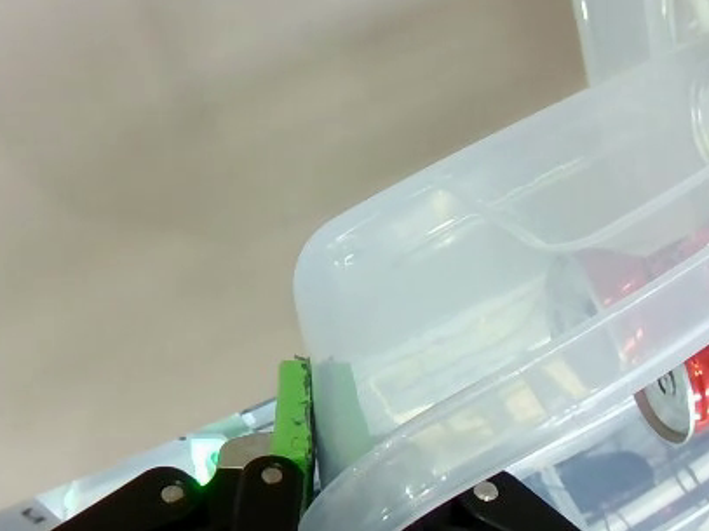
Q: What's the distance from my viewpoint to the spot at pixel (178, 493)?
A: 10.1 centimetres
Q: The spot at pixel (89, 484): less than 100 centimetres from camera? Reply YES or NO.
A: YES
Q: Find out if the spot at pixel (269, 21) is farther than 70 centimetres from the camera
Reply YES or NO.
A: NO
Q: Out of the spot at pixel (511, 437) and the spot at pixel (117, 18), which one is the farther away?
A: the spot at pixel (117, 18)
